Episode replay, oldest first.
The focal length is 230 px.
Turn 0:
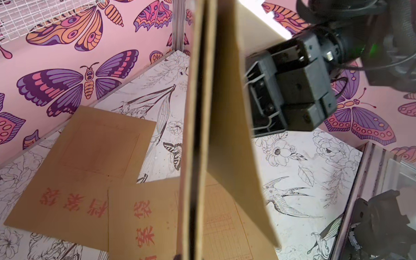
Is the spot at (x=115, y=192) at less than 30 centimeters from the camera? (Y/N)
N

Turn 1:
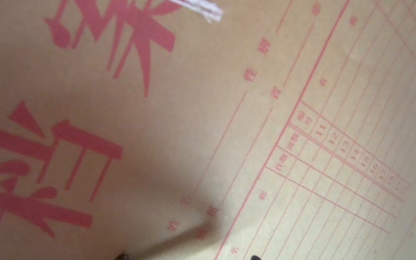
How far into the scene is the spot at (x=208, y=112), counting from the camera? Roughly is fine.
around 9 centimeters

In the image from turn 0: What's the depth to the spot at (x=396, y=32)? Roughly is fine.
around 22 centimeters

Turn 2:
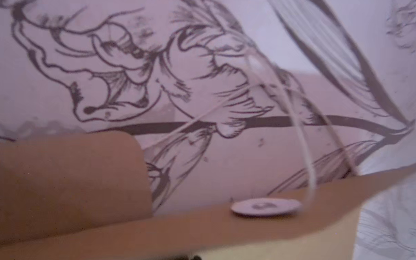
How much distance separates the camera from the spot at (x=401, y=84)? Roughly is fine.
around 18 centimeters

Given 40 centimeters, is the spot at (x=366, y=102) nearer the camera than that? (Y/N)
Y

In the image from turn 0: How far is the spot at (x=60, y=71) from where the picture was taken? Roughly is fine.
around 57 centimeters

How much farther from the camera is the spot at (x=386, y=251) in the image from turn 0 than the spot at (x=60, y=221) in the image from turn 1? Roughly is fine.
38 centimeters

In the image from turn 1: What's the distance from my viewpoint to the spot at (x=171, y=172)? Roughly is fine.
around 9 centimeters

